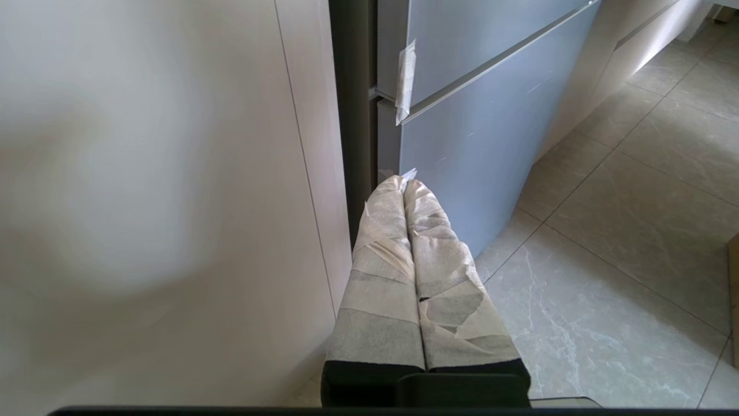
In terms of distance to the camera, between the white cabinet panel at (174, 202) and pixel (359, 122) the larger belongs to pixel (359, 122).
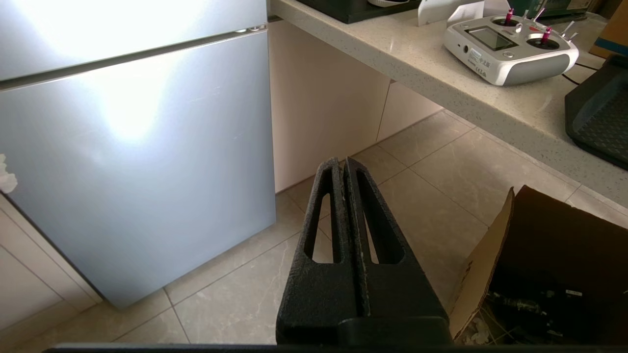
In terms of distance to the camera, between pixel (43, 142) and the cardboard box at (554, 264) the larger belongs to the cardboard box at (554, 264).
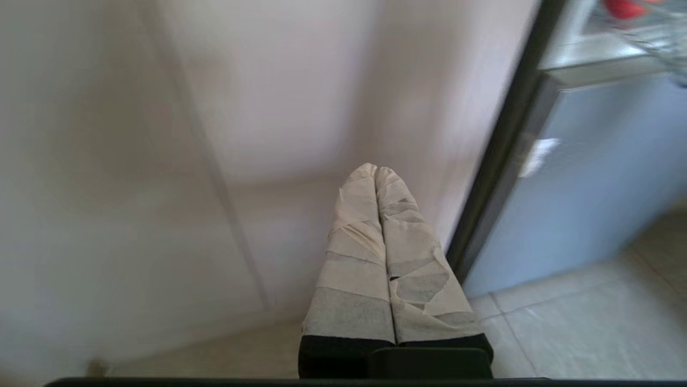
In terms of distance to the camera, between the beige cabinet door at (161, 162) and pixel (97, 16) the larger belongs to the beige cabinet door at (161, 162).
